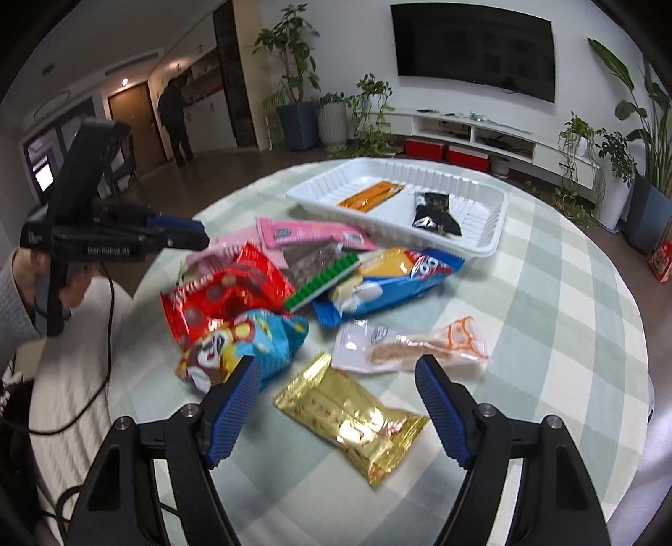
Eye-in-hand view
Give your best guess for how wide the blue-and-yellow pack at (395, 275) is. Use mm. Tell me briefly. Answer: About 44mm across.
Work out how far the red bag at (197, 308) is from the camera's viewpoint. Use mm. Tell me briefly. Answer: Roughly 190mm from the viewpoint.
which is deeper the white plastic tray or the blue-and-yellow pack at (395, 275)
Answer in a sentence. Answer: It would be the white plastic tray.
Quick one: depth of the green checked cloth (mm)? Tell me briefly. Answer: About 178mm from the camera.
